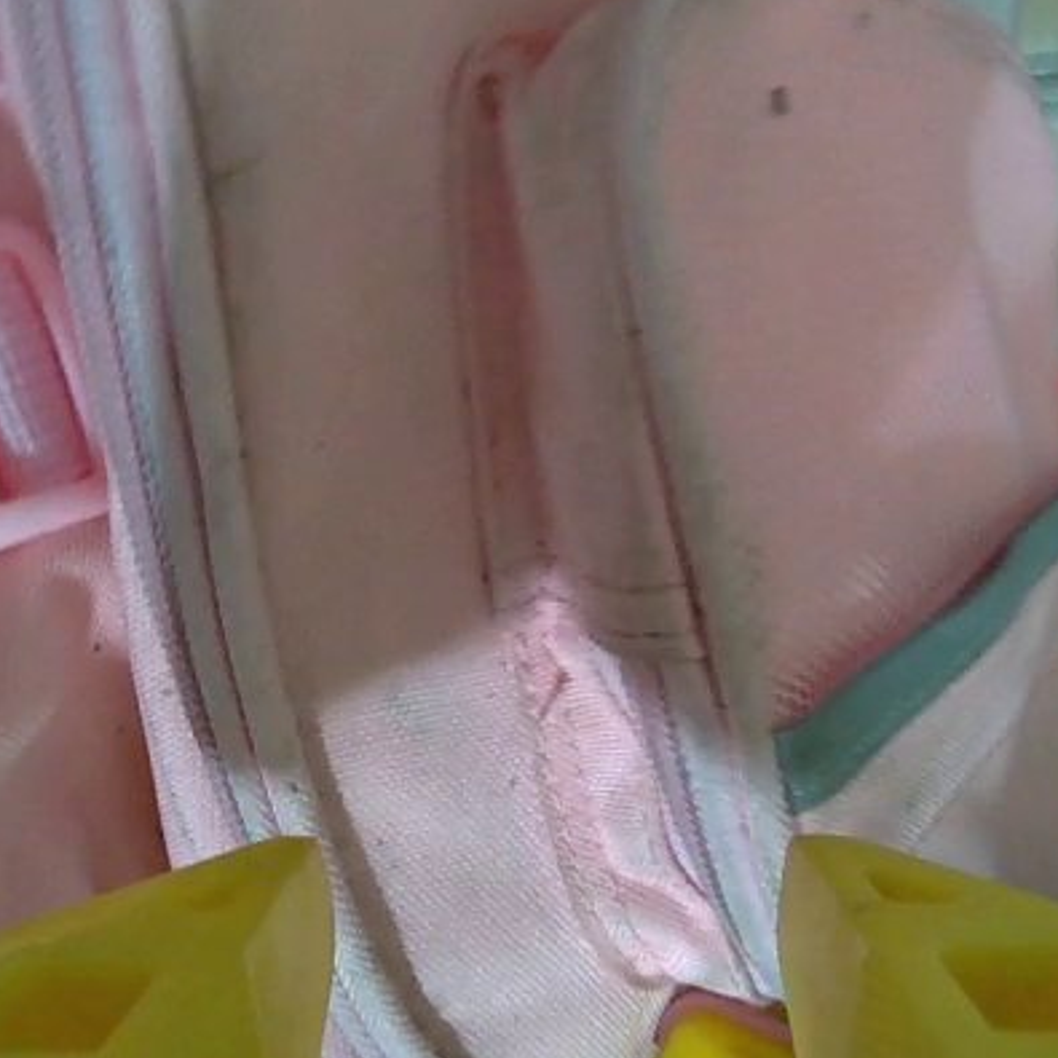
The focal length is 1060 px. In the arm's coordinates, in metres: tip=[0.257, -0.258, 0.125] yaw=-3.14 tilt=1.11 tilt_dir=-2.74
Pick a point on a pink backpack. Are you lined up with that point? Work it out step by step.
Pink backpack: pixel (515, 462)
Spot straight below the gripper: (253, 808)
Error right in the picture ≈ 0.029 m
Error up in the picture ≈ 0.035 m
Picture right, in the arm's axes = (cos(yaw), sin(yaw)) = (cos(-3.14), sin(-3.14)) = (-1.000, -0.002)
Picture up, in the arm's axes = (-sin(yaw), cos(yaw)) = (0.002, -1.000)
Move = error right × picture right + error up × picture up = 0.029 × (-1.000, -0.002) + 0.035 × (0.002, -1.000) = (-0.029, -0.035) m
New position = tip + move = (0.257, -0.258) + (-0.029, -0.035) = (0.228, -0.293) m
Length of the move = √((-0.029)² + (-0.035)²) = 0.045 m
Lined up (within 0.02 m)? 0.045 ≥ 0.02, so no
